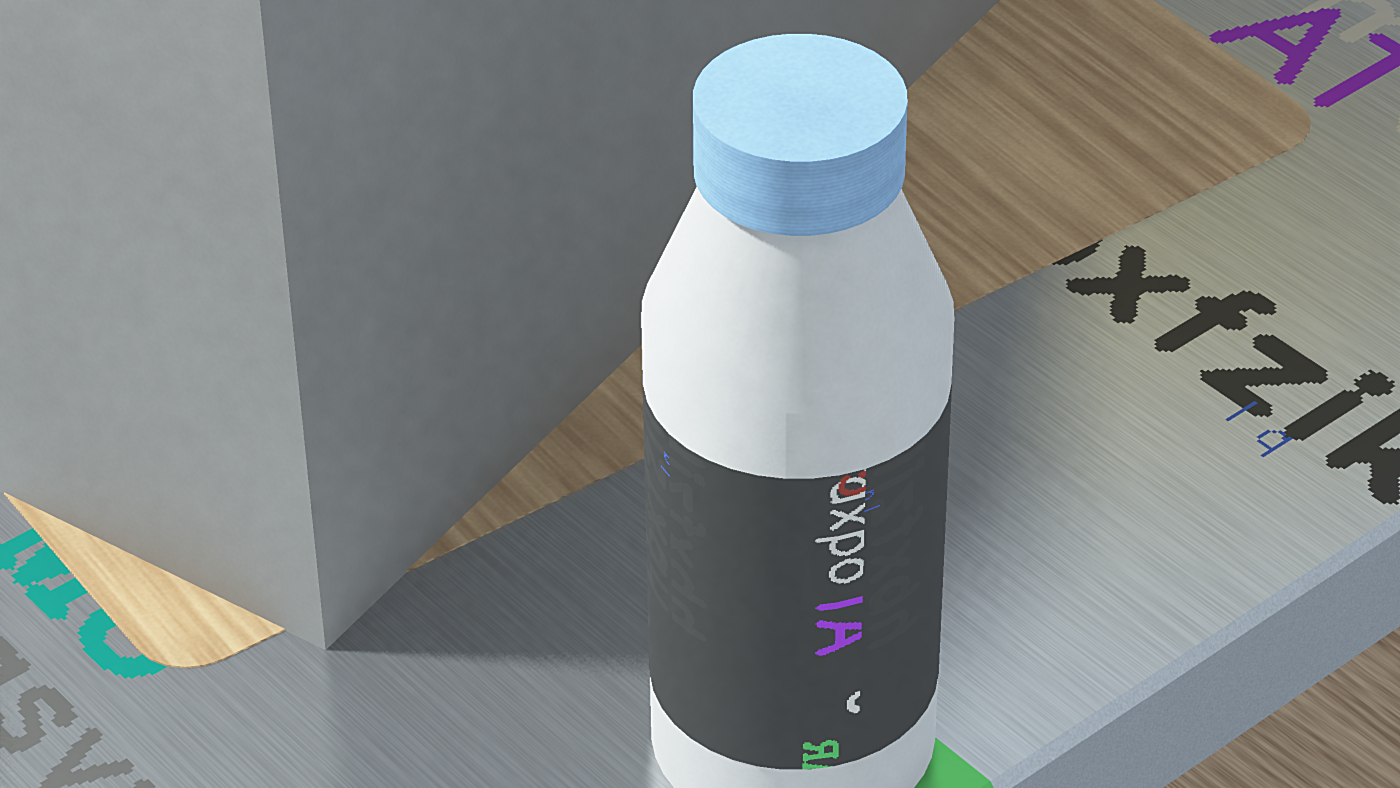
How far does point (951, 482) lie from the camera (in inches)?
26.12

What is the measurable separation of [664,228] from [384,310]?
86mm

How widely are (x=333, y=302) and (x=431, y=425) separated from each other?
47 millimetres

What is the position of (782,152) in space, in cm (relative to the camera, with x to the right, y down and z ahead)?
(1.1, -3.3, 52.6)

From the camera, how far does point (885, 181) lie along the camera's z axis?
534 mm

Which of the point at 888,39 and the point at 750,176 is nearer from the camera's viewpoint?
the point at 750,176

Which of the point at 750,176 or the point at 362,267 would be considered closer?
the point at 750,176

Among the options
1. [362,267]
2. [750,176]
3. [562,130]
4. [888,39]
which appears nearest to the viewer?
[750,176]

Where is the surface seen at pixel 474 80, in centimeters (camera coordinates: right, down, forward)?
(-3.6, -5.0, 60.8)

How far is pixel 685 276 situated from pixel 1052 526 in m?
0.13

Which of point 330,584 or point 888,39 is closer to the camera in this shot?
point 330,584

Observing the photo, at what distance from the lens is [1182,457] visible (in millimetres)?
668

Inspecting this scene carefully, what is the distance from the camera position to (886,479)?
0.56 meters

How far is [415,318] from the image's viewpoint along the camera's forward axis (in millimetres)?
619

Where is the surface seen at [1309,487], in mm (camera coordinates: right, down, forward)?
(105, 16, 662)

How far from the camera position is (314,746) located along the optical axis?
617mm

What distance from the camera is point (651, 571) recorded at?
58.7cm

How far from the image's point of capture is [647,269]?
0.68 meters

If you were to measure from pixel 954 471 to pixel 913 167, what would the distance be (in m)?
0.09

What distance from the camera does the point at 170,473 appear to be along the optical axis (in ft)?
2.07

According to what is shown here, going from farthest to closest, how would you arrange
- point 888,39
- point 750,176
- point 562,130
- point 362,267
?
point 888,39
point 562,130
point 362,267
point 750,176

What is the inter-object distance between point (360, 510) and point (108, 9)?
0.10 meters

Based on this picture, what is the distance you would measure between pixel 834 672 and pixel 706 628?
2.0 cm
